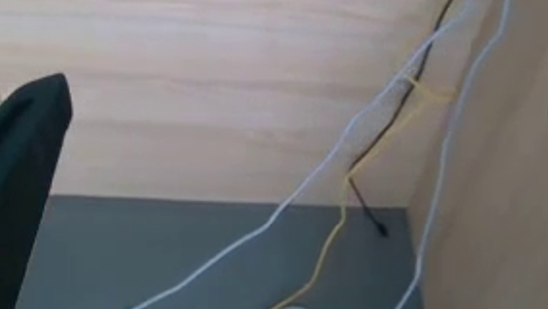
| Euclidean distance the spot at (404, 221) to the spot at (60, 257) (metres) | 0.635 |
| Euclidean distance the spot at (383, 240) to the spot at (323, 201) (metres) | 0.133 |
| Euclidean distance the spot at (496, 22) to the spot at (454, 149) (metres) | 0.230 |
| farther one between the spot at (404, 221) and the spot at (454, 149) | spot at (404, 221) |
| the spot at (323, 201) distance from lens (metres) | 1.267 |
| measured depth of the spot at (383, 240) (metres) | 1.238 |
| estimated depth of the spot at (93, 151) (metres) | 1.158 |
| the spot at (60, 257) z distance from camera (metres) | 1.168 |
